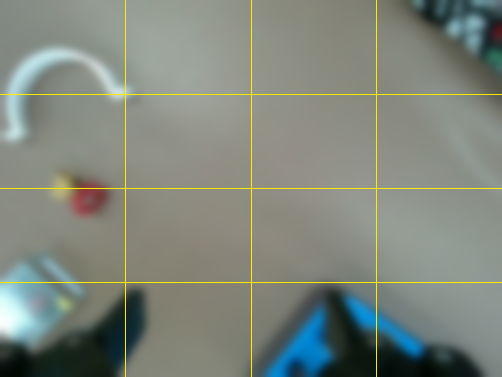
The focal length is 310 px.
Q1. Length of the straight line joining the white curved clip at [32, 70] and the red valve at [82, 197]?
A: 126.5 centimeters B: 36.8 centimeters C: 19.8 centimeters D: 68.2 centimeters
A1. C

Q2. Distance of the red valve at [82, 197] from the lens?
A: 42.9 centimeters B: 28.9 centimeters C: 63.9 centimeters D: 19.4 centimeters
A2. A

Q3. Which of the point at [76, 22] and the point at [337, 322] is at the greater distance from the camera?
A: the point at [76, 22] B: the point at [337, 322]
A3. A

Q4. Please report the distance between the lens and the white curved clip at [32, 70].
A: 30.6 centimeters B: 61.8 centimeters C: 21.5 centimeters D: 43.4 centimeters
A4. D

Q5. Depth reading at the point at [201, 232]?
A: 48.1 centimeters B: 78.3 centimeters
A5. A

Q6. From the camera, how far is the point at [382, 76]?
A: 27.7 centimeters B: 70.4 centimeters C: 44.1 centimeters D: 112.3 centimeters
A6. C

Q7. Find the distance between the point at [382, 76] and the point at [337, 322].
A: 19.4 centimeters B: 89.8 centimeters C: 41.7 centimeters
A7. C

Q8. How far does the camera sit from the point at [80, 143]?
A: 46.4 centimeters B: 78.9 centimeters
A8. A

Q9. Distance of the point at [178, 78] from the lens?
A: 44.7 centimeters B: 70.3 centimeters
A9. A

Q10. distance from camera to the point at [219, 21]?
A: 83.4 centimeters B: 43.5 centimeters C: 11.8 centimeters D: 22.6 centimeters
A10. B

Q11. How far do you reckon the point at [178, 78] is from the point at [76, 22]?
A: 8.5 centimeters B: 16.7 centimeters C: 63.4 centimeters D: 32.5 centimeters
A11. B

